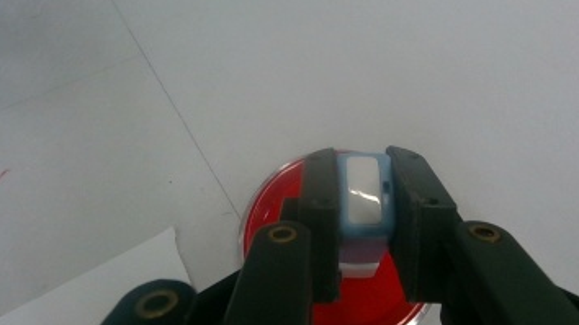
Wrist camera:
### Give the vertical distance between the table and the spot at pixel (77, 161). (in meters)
It's 0.000 m up.

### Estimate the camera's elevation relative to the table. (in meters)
It's 0.150 m up.

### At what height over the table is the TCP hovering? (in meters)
The drop is 0.048 m.

